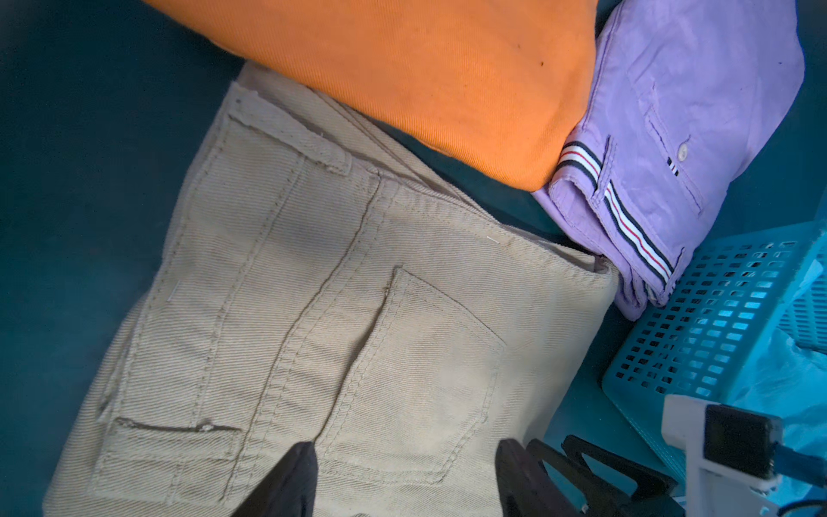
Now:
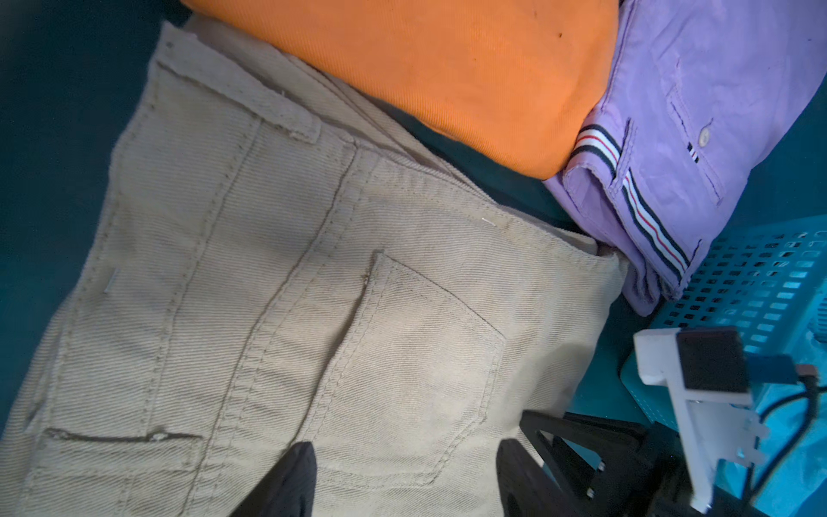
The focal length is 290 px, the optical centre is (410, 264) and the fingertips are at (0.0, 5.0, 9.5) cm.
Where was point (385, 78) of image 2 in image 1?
[385, 102]
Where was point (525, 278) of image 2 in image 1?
[525, 290]
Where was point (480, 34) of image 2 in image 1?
[469, 64]
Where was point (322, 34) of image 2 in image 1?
[331, 64]
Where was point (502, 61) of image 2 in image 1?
[489, 86]
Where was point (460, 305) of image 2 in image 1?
[468, 314]
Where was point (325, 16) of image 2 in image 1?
[334, 50]
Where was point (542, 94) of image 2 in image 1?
[527, 115]
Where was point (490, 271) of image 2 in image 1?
[494, 284]
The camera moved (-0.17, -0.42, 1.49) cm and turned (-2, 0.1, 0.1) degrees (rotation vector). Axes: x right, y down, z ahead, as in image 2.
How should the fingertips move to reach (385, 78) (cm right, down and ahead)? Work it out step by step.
Match in image 1: (385, 102)
Lens distortion: small
Without the rotation = (385, 102) rotated by (2, -0.1, -0.1) degrees = (384, 88)
Shift in y = 88 - 78 = 10 px
Pixels from centre = 88 - 264 = -176 px
Depth = (focal length * move down - pixels from centre * move ahead) / shift = (290 * (-0.42) - (-176) * 1.49) / 10 = (-121.8 - (-262.24)) / 10 = 140.44 / 10 = 14.0 cm
Right of the camera: about -1.2 cm
Down from the camera: about -8.5 cm
From the fingertips = (right, down, depth) - fingertips = (-1.2, -8.5, 14.0) - (0.0, 5.0, 9.5) = (-1.2, -13.5, 4.5) cm
Between the fingers? no
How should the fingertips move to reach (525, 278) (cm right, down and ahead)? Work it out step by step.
Match in image 1: (525, 290)
Lens distortion: small
Without the rotation = (525, 290) rotated by (2, -0.1, -0.1) degrees = (524, 280)
Shift in y = 280 - 278 = 2 px, too small to triangulate
Estimated depth: about 19.3 cm
Right of the camera = (x - centre x) * depth / focal length = (525 - 410) * 19.3 / 290 = 7.7 cm
Down from the camera = (y - centre y) * depth / focal length = (278 - 264) * 19.3 / 290 = 0.9 cm
From the fingertips = (right, down, depth) - fingertips = (7.7, 0.9, 19.3) - (0.0, 5.0, 9.5) = (7.7, -4.1, 9.8) cm
Between the fingers? no
